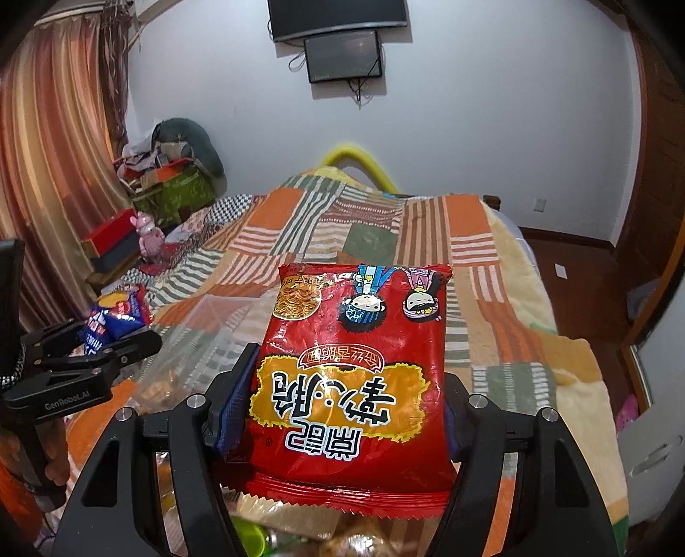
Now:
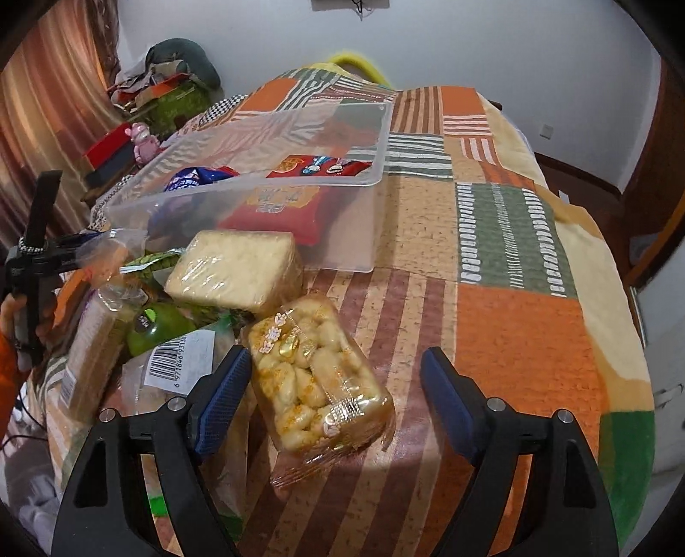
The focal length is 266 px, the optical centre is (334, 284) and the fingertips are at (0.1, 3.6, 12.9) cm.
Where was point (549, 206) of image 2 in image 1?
[552, 373]
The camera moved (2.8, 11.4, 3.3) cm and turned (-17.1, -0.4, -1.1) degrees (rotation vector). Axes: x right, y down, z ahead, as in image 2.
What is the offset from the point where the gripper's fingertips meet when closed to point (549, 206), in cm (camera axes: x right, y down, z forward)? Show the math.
Match in image 1: (552, 373)
Lens distortion: too large to triangulate
Depth ≈ 18.2 cm
Right of the camera ≈ 20.5 cm
Down from the camera ≈ -7.4 cm
Offset = (right, down, depth) - fingertips = (20.5, -7.4, 18.2) - (0.1, 3.6, 12.9) = (20.4, -11.0, 5.3) cm
Between the fingers? no
